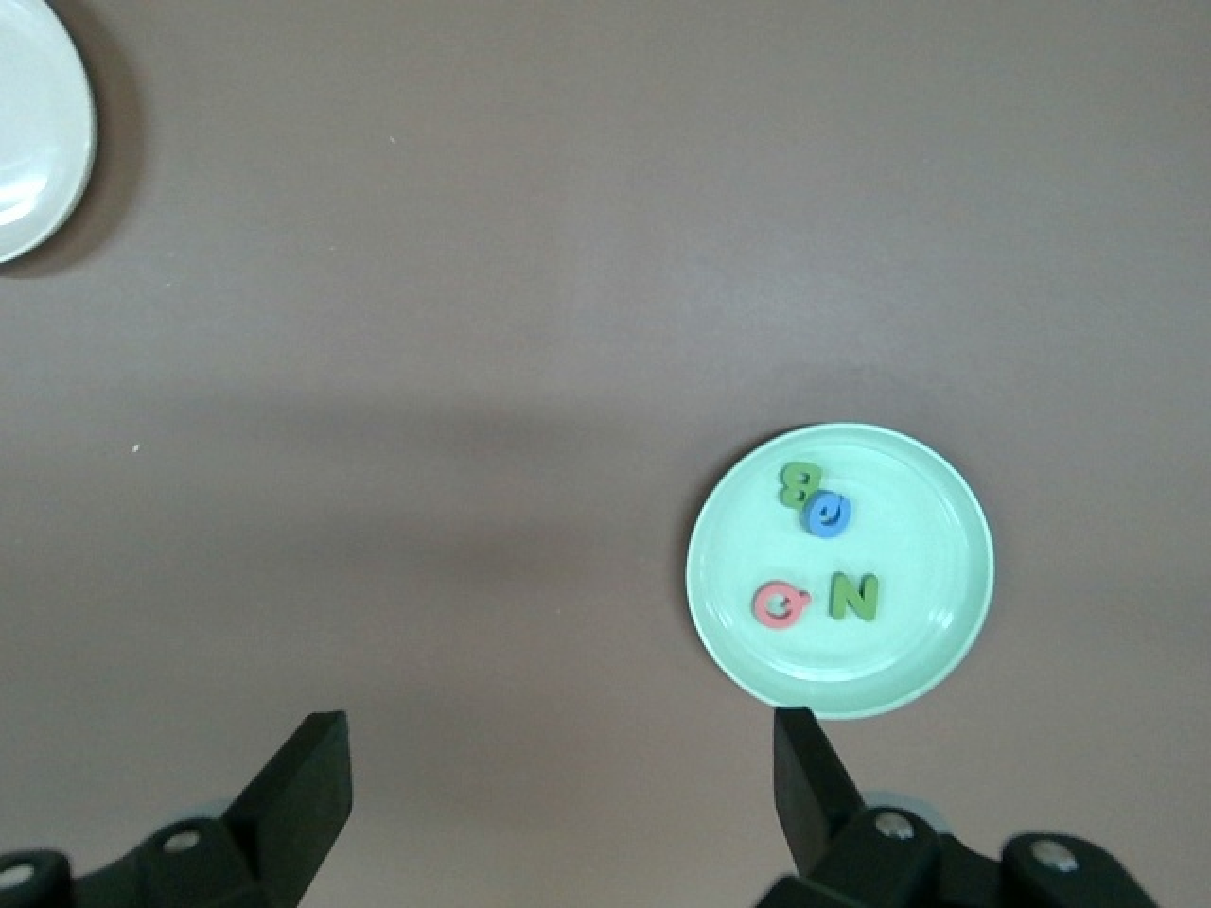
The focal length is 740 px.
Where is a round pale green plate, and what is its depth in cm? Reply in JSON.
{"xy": [918, 534], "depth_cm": 49.0}
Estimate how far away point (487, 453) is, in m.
0.50
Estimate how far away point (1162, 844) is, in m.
0.51
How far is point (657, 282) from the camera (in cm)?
48.1
